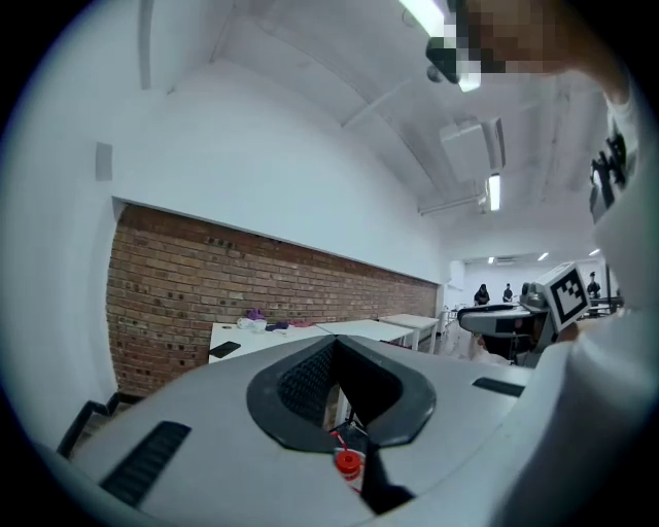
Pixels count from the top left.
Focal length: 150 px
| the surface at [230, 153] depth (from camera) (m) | 0.84 |
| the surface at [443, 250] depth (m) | 3.73 |
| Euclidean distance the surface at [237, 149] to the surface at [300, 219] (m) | 0.71 |
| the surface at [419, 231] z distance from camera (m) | 2.72 |
